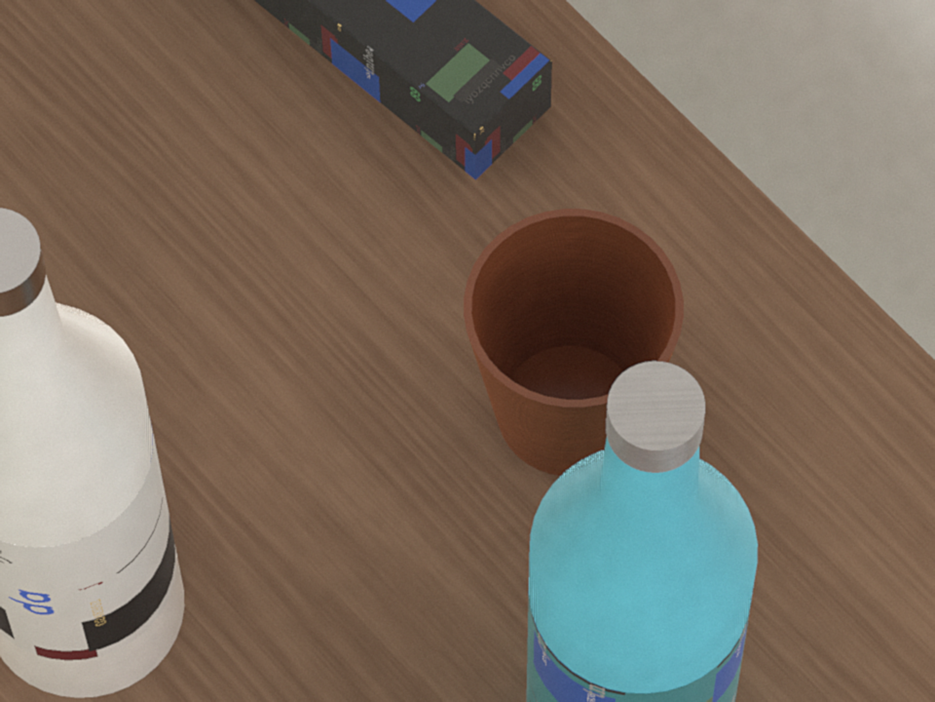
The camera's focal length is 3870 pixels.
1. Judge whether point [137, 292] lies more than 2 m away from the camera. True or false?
false
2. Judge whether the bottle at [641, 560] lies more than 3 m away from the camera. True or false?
false
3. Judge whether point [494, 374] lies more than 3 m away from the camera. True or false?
false
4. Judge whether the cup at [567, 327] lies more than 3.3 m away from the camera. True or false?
false
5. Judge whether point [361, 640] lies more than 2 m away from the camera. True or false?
false
